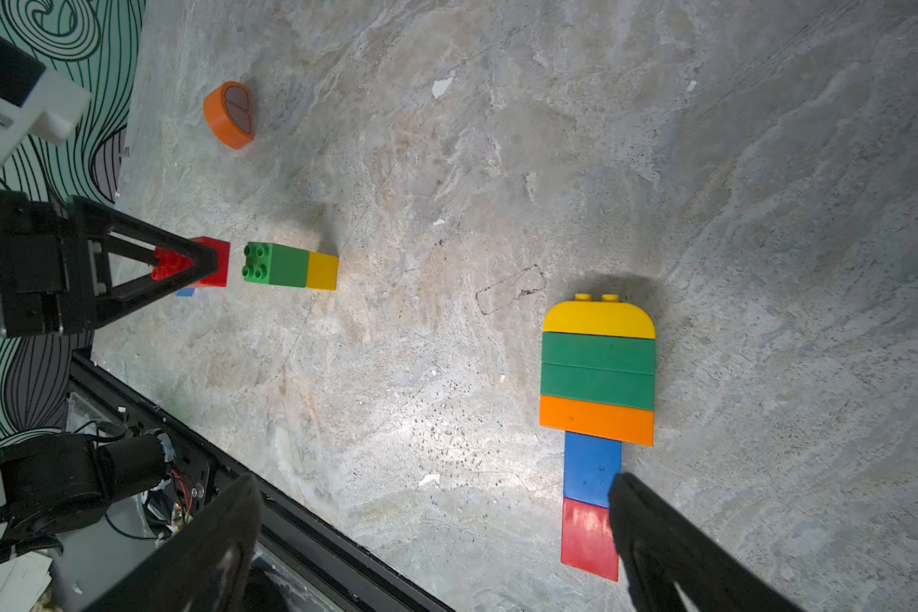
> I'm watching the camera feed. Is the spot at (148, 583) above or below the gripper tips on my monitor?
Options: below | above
below
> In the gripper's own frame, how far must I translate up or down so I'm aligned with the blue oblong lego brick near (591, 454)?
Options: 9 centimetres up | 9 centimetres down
9 centimetres down
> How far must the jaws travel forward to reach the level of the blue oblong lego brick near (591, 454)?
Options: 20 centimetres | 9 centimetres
9 centimetres
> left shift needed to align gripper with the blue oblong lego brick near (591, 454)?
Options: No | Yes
No
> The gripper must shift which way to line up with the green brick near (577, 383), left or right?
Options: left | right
right
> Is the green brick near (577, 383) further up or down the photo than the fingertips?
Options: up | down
up
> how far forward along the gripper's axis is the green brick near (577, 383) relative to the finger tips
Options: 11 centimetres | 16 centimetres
11 centimetres
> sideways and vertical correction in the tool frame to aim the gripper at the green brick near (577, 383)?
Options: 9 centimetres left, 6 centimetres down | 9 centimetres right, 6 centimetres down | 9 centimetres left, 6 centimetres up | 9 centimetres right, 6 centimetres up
9 centimetres right, 6 centimetres down
